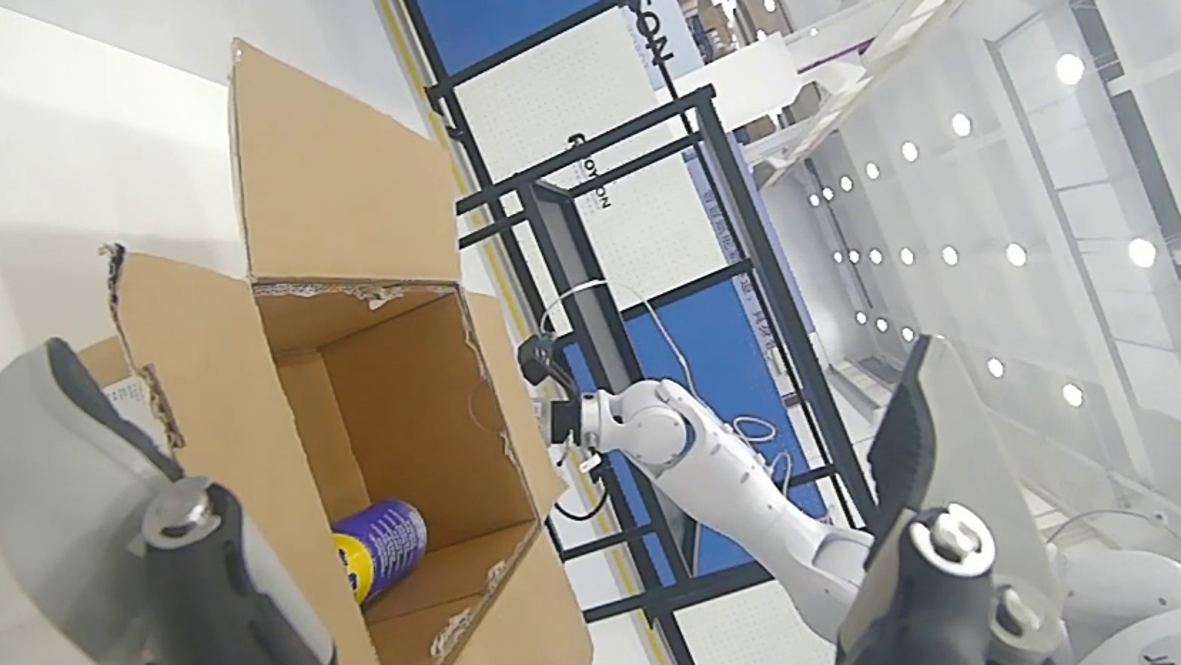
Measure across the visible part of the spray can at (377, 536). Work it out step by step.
Physical span ≈ 6.1 cm
Edge pixels: (364, 509), (398, 578)
Apparent span = sqrt((398 - 364)^2 + (578 - 509)^2) = 77 px
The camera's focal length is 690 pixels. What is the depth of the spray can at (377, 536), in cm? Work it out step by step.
Depth = focal length * physical span / apparent span = 690 * 6.1 / 77 = 54.7 cm
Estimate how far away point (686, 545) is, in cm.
126.0
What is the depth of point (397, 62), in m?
3.162
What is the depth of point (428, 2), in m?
3.384
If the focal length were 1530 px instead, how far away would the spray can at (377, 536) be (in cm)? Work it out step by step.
Depth = focal length * physical span / apparent span = 1530 * 6.1 / 77 = 121.2 cm
